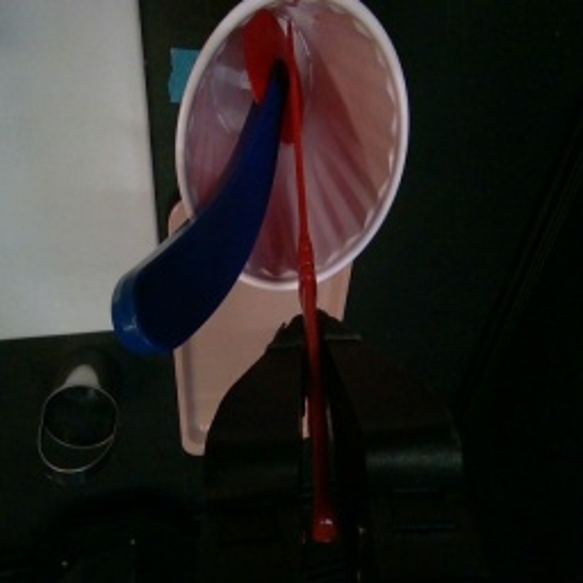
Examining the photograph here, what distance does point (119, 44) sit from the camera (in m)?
0.197

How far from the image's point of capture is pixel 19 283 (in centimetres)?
24.5

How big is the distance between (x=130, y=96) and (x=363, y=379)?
7.66 inches

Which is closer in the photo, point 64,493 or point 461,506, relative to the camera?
point 461,506

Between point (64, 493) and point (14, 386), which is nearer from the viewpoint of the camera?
point (14, 386)

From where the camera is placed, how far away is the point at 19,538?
365mm

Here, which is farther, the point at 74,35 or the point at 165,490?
the point at 165,490

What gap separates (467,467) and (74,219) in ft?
1.539

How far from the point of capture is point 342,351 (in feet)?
0.344

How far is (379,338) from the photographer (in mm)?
361

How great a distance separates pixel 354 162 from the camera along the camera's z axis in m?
0.182

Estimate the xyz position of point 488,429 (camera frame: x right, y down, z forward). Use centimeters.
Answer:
(23.1, 12.2, 41.9)

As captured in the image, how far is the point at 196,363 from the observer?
31.5 centimetres

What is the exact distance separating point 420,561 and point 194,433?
0.320 metres

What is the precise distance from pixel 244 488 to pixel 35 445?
336mm

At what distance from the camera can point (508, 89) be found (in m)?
0.269

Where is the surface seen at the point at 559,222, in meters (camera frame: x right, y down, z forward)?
(0.250, -0.050, 0.333)

